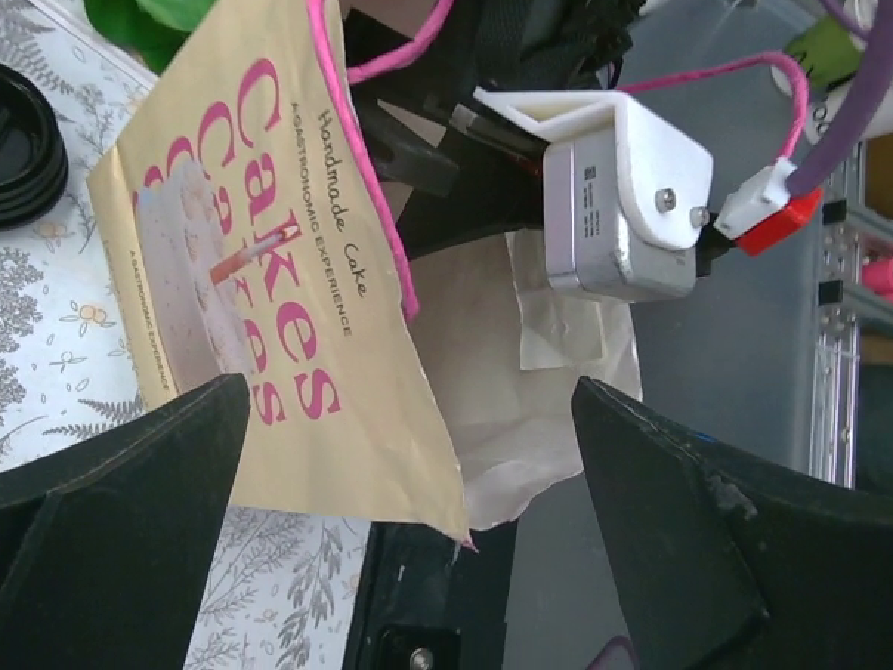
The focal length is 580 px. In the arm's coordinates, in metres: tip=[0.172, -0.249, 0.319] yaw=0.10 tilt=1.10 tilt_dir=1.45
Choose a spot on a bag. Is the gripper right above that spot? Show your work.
Bag: at (317, 227)
Going straight down, the gripper lands at: (247, 411)
Offset right in the image ≈ -0.020 m (as if seen from straight overhead; perspective puts the point's pixel right of the landing spot)
Offset up in the image ≈ 0.048 m
Image right, in the arm's axes = (cos(yaw), sin(yaw)) = (cos(0.10), sin(0.10)) = (0.995, 0.100)
Image up, in the arm's axes = (-sin(yaw), cos(yaw)) = (-0.100, 0.995)
Move = offset right × image right + offset up × image up = -0.020 × (0.995, 0.100) + 0.048 × (-0.100, 0.995) = (-0.025, 0.046) m
New position = tip + move = (0.172, -0.249) + (-0.025, 0.046) = (0.147, -0.203) m
Length of the move = √((-0.025)² + 0.046²) = 0.052 m
Lined up (within 0.02 m)? 0.052 ≥ 0.02, so no
